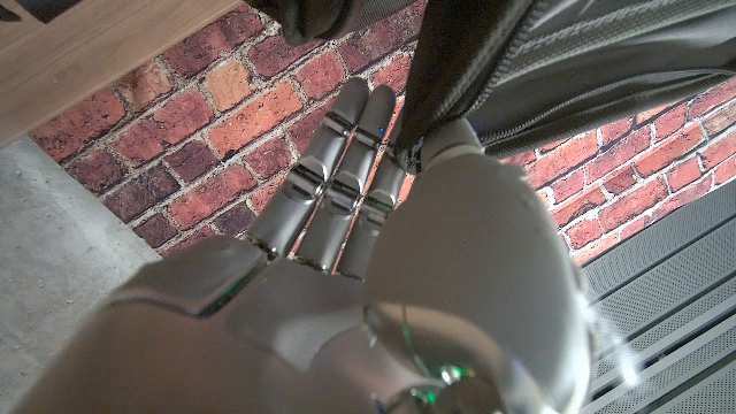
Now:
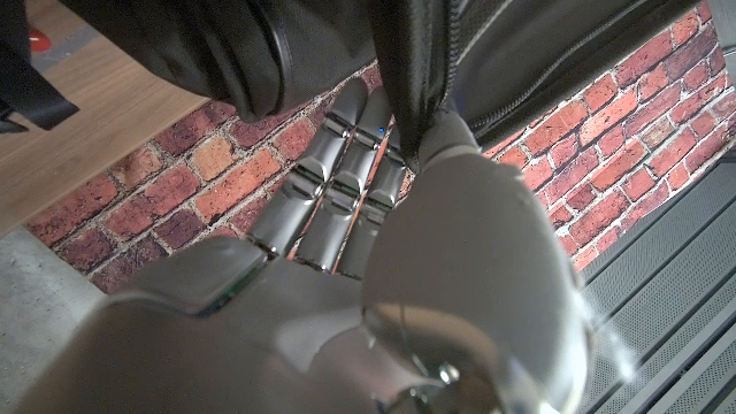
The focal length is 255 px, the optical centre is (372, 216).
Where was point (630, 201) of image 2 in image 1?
[669, 192]
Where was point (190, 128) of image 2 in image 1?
[203, 45]
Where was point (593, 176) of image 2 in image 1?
[639, 159]
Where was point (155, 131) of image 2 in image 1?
[165, 45]
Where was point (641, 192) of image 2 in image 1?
[683, 183]
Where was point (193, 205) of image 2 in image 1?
[206, 137]
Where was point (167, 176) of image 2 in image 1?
[178, 100]
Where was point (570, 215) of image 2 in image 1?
[604, 199]
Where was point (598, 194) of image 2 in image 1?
[639, 180]
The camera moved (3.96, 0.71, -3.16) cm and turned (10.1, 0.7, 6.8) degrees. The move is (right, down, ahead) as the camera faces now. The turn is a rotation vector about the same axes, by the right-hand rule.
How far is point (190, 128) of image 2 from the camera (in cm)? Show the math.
Match in image 1: (203, 45)
Lens distortion: small, but non-square pixels can throw off triangulation
Depth ≈ 52.4 cm
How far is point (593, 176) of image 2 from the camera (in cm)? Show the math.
Match in image 1: (639, 159)
Lens distortion: small
Without the rotation = (639, 159) rotated by (-10.1, -0.7, -6.8) degrees = (618, 176)
Disparity in x = 618 − 593 = 25 px
Pixels from centre = 618 − 372 = 246 px
Depth = (focal length × move right − pixels from centre × move ahead) / disparity = (255 × 3.96 − 246 × (-3.16)) / 25 = (1009.8 − (-777.36)) / 25 = 1787.16 / 25 = 71.5 cm
